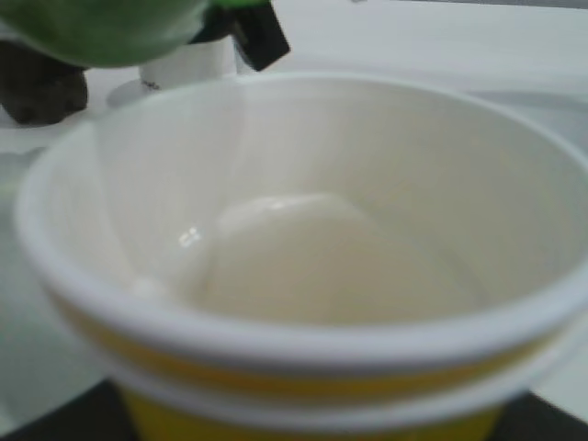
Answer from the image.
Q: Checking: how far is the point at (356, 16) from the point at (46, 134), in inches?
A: 14.3 inches
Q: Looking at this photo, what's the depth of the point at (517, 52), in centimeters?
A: 42.1 centimeters
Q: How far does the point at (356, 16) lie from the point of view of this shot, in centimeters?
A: 52.4 centimeters
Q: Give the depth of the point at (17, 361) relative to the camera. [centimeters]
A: 16.7 centimeters
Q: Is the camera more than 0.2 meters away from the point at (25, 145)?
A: yes
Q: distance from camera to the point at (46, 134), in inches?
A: 12.3 inches
